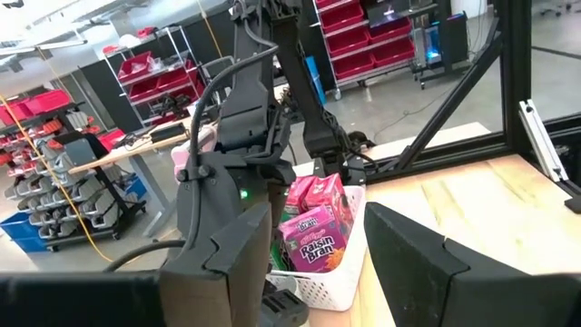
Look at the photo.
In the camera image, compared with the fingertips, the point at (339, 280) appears lower.
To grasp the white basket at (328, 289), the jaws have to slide right.
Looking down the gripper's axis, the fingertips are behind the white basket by 21 cm.
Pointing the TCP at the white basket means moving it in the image down.
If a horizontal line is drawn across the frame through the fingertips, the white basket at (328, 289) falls below it.
